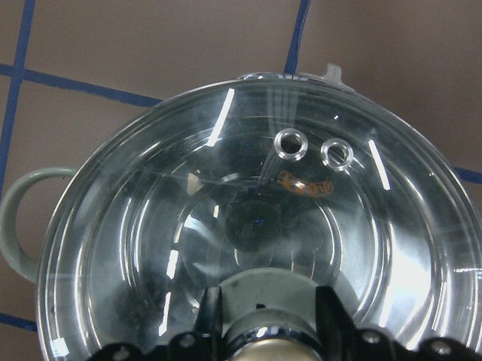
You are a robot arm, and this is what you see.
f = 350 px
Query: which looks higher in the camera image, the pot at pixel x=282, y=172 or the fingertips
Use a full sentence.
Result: The pot at pixel x=282, y=172 is higher in the camera image.
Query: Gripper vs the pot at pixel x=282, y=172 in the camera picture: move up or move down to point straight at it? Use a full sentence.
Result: In the wrist camera image, pointing straight at the pot at pixel x=282, y=172 requires the gripper to move up.
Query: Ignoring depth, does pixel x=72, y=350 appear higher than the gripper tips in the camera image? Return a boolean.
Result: False.
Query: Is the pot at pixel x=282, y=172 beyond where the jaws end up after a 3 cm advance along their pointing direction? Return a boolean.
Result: true
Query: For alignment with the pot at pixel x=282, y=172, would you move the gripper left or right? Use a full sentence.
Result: Relative to the end effector, the pot at pixel x=282, y=172 falls on the right.
